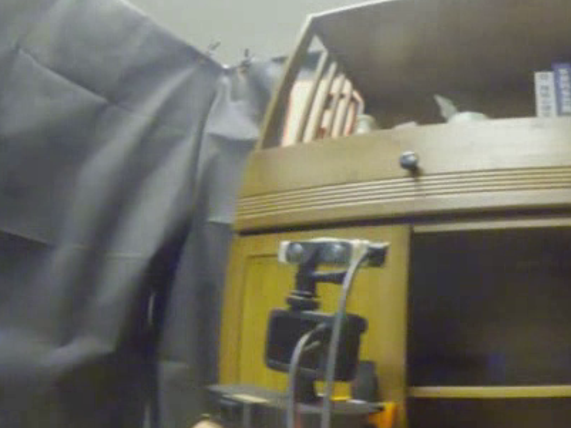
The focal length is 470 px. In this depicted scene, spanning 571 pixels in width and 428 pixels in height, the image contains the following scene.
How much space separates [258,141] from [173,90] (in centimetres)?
66.4

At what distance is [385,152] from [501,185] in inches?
7.15

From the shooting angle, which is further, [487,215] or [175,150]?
[175,150]

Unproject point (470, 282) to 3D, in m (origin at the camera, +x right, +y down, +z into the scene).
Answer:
(0.335, 0.141, 0.768)

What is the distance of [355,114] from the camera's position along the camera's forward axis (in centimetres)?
119.5

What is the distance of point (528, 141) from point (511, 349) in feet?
1.42

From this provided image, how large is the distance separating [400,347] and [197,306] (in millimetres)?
726

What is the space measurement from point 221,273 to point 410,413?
736mm

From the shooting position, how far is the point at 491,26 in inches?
35.12

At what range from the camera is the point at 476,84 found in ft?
3.49

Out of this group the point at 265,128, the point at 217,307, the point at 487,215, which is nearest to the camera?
the point at 487,215

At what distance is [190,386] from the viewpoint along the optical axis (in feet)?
3.52

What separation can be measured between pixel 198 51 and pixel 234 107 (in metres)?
0.27

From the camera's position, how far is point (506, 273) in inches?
28.23

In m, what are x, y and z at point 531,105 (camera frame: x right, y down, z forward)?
(0.561, -0.321, 0.971)

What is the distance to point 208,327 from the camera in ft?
3.67

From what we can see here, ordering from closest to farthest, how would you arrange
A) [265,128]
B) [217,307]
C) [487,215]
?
[487,215] < [265,128] < [217,307]

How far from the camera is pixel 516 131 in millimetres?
559

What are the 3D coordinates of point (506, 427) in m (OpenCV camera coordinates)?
(0.372, 0.444, 0.670)

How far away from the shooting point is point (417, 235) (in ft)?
1.93

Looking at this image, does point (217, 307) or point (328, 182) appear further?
point (217, 307)

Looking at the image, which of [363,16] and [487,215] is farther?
[363,16]

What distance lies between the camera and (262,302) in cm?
65.9
